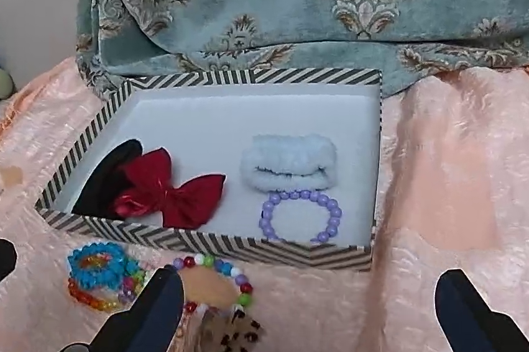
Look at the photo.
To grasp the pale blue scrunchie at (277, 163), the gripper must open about 4.8 centimetres.
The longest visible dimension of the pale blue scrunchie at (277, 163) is 7.9 centimetres.
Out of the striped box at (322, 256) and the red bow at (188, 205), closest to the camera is the striped box.
